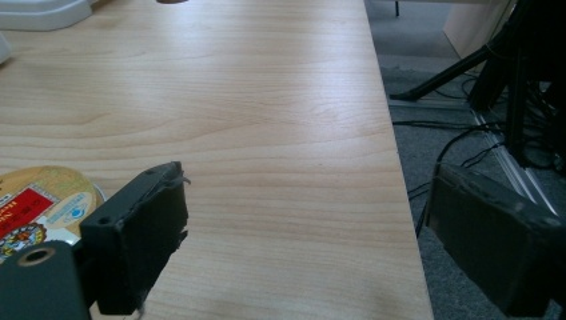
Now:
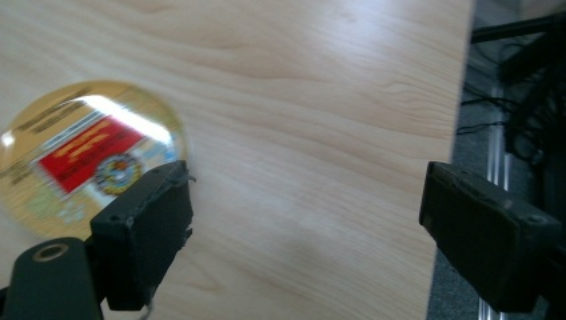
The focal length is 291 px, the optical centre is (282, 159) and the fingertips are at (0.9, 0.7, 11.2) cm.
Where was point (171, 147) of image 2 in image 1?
[79, 205]
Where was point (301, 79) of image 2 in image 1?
[225, 129]
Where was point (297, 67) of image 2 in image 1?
[221, 122]
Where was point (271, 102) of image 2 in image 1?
[199, 154]
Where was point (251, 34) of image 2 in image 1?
[176, 111]
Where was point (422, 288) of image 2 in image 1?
[415, 282]
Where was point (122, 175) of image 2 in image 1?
[21, 245]
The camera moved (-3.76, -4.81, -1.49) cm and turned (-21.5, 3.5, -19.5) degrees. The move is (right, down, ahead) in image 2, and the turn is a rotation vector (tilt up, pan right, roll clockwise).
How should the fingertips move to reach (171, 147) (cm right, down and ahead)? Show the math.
Same point in image 1: (79, 205)
Lens distortion: small
With the camera's turn undone = (79, 205) rotated by (21.5, -3.5, 19.5) degrees = (54, 13)
Shift in y = 13 − 147 = -134 px
Pixels from centre = 13 − 159 = -146 px
Depth = (focal length × move down − pixels from centre × move ahead) / shift = (291 × (-4.81) − (-146) × (-1.49)) / (-134) = (-1399.71 − 217.54) / (-134) = -1617.25 / (-134) = 12.1 cm
Right of the camera = (x − centre x) × depth / focal length = (171 − 282) × 12.1 / 291 = -4.6 cm
Down from the camera = (y − centre y) × depth / focal length = (147 − 159) × 12.1 / 291 = -0.5 cm
From the fingertips = (right, down, depth) − fingertips = (-4.6, -0.5, 12.1) − (0.9, 0.7, 11.2) = (-5.5, -1.2, 0.9) cm
Between the fingers? no
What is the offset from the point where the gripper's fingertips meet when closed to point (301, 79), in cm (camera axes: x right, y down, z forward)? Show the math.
Same point in image 1: (225, 129)
Lens distortion: small
With the camera's turn undone = (225, 129) rotated by (21.5, -3.5, 19.5) degrees = (233, -15)
Shift in y = -15 − 79 = -94 px
Pixels from centre = -15 − 159 = -174 px
Depth = (focal length × move down − pixels from centre × move ahead) / shift = (291 × (-4.81) − (-174) × (-1.49)) / (-94) = (-1399.71 − 259.26) / (-94) = -1658.97 / (-94) = 17.6 cm
Right of the camera = (x − centre x) × depth / focal length = (301 − 282) × 17.6 / 291 = 1.1 cm
Down from the camera = (y − centre y) × depth / focal length = (79 − 159) × 17.6 / 291 = -4.8 cm
From the fingertips = (right, down, depth) − fingertips = (1.1, -4.8, 17.6) − (0.9, 0.7, 11.2) = (0.2, -5.5, 6.4) cm
Between the fingers? no
